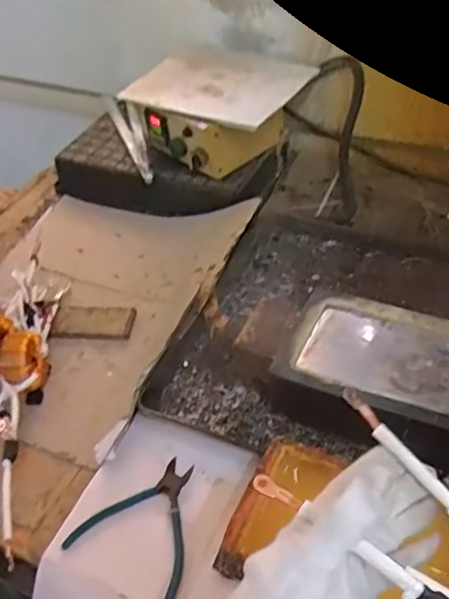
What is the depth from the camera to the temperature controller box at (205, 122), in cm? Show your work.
Edges: (117, 95), (295, 95)
True size across the view ≈ 28.1 cm
Size in the image = 295 - 117 = 178 px
Focal length ≈ 580 px
Depth = focal length * true size / size in the image = 580 * 28.1 / 178 = 91.6 cm
